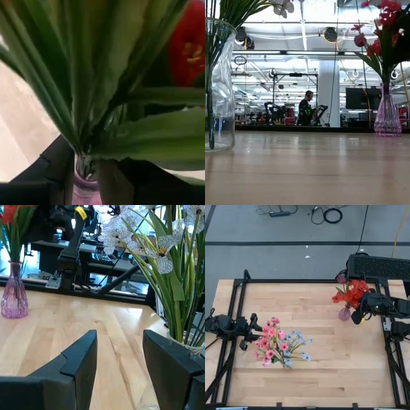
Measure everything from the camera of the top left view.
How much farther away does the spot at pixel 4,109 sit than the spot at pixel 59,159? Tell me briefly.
The gap is 10.0 inches.

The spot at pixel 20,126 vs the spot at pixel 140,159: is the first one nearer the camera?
No.

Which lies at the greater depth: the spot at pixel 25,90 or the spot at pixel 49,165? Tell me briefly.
The spot at pixel 25,90 is further away.

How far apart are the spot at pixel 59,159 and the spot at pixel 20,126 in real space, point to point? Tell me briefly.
Close to 10.5 inches.

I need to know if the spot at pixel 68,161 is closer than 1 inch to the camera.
No.

